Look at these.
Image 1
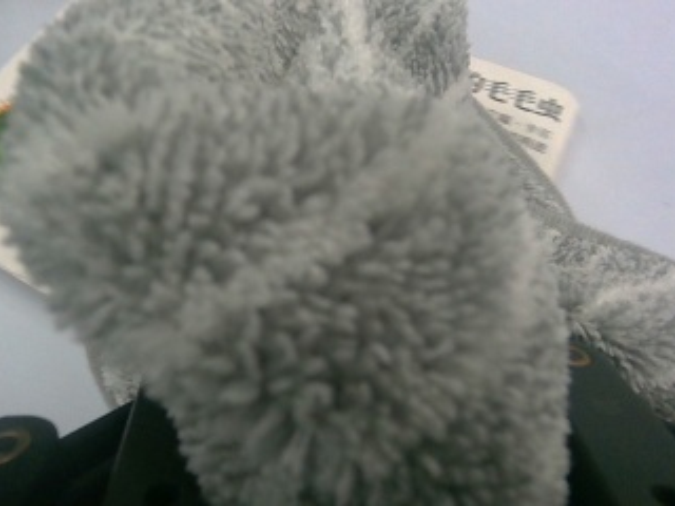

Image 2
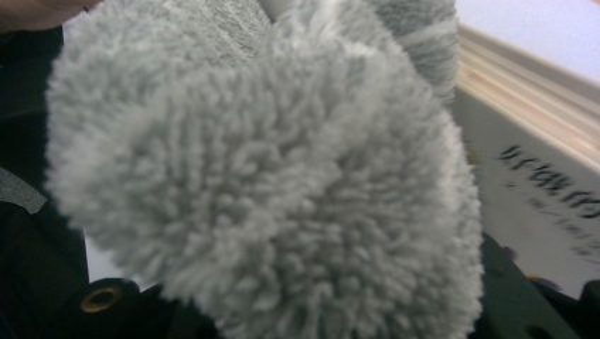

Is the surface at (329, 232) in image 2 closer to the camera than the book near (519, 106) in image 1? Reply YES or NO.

YES

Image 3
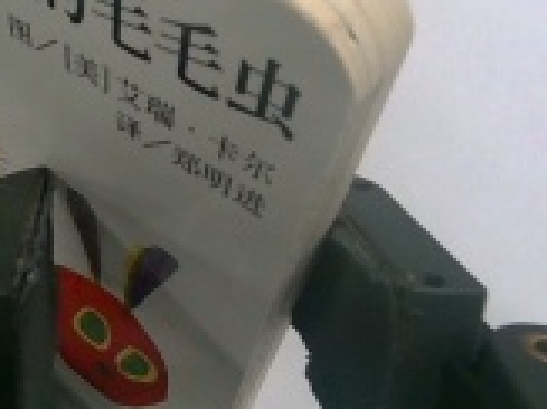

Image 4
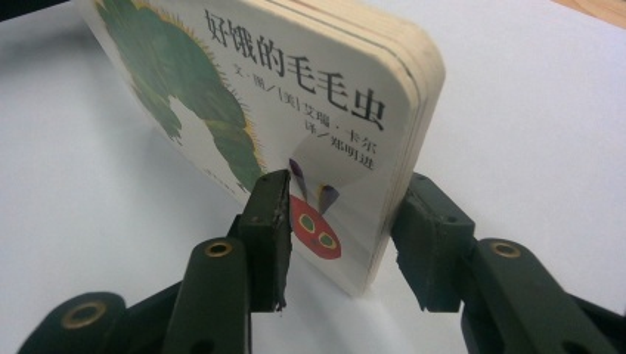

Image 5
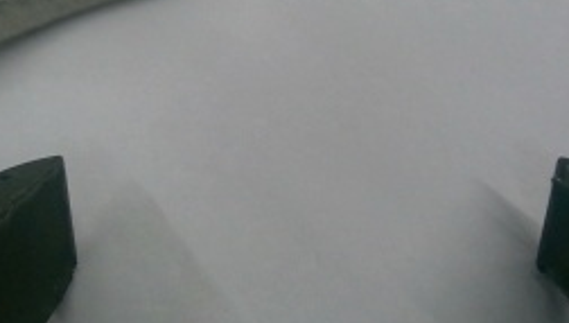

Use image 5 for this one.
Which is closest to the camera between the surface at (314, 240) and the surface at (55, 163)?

The surface at (55, 163)

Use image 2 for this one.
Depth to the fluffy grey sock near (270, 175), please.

1.9 inches

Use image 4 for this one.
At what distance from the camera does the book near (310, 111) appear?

2.8 inches

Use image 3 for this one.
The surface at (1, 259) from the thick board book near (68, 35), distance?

1.0 inches

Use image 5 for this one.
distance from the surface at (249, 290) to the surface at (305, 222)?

0.7 inches

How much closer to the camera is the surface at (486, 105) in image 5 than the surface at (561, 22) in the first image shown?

2.2 inches

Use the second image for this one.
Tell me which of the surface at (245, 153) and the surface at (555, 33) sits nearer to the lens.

The surface at (245, 153)

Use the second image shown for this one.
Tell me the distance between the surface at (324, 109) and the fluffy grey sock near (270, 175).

0.5 inches

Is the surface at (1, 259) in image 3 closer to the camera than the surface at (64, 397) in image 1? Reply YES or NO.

YES

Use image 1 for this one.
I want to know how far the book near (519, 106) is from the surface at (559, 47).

1.6 inches

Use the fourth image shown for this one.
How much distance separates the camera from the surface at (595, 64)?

9.3 inches

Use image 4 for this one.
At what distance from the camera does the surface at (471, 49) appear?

10.1 inches

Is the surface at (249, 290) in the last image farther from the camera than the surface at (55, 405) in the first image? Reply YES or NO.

NO

